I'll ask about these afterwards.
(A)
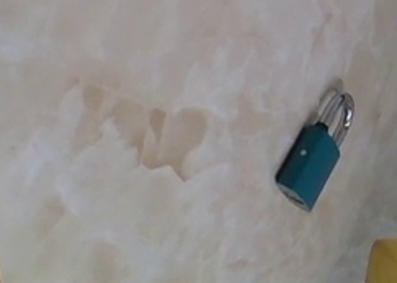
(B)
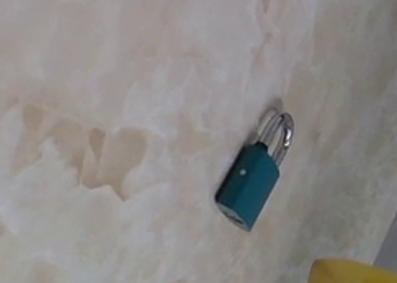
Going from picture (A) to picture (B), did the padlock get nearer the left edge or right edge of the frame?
left edge
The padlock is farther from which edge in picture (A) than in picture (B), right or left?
left
